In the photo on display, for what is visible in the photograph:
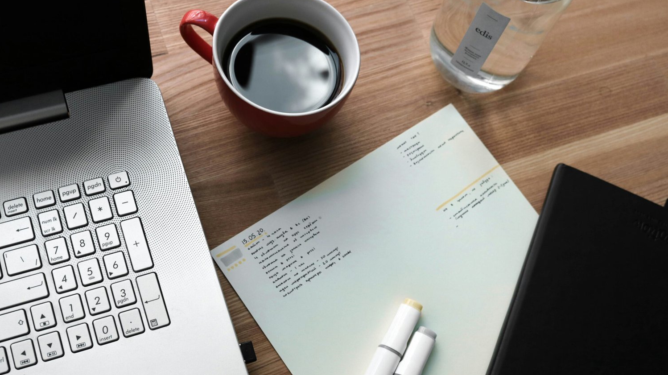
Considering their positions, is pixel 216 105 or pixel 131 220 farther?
pixel 216 105

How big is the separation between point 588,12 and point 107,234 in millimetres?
591

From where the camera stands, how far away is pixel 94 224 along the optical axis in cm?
42

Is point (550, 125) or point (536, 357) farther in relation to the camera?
point (550, 125)

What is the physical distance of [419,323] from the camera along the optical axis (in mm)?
495

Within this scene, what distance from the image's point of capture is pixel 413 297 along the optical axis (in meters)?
0.50

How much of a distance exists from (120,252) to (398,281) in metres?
0.25

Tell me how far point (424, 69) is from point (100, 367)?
433 mm

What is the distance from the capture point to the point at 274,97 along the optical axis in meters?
0.49

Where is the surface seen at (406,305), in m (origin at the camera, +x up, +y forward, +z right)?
(-0.11, 0.48, 0.07)

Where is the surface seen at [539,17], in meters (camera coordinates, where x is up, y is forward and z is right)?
(0.17, 0.52, 0.20)

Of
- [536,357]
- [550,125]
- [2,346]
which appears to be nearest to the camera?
[2,346]

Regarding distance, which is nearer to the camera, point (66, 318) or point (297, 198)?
point (66, 318)

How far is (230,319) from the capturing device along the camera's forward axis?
0.42m

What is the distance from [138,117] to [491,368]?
0.39 meters

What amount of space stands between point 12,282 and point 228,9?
0.28 metres

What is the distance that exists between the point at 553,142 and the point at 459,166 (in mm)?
116

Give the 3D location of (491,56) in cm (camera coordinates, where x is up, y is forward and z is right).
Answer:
(14, 55, 17)

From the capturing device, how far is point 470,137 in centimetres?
57

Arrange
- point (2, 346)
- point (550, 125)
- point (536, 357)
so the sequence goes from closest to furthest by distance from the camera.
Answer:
point (2, 346) < point (536, 357) < point (550, 125)

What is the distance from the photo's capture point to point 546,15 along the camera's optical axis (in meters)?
0.52

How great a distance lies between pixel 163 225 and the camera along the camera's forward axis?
0.44 meters

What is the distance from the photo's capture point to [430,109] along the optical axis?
57 centimetres
